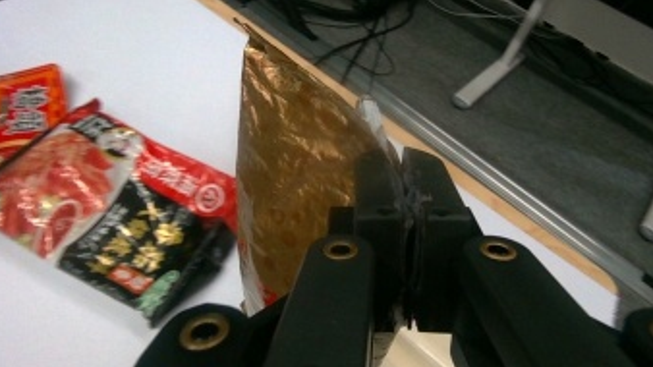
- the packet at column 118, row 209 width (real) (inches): 5.5
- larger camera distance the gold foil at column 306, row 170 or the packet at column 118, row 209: packet
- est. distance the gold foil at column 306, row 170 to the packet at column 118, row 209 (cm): 32.5
